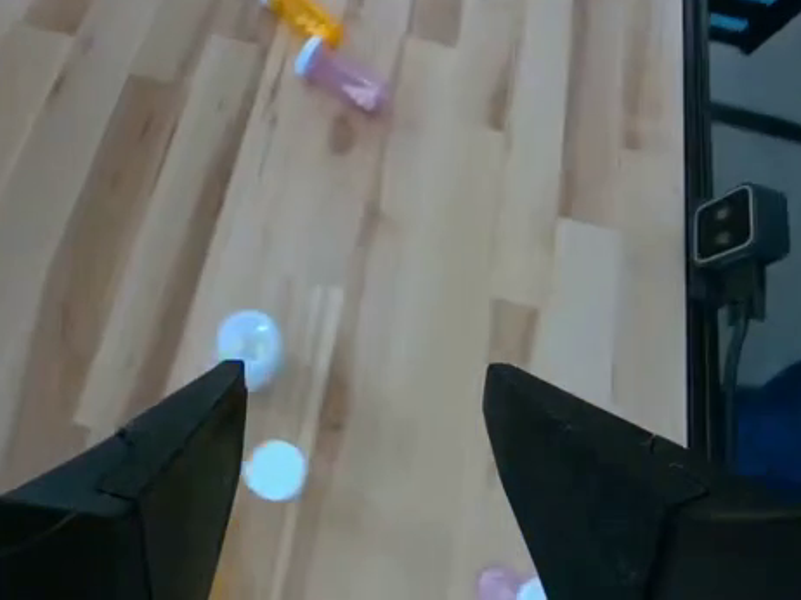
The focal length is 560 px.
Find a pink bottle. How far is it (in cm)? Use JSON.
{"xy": [325, 68], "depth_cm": 39.2}
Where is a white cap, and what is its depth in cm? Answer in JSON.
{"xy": [274, 469], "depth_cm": 25.1}
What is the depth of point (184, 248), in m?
0.342
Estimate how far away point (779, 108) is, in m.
1.453
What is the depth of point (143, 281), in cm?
33.3
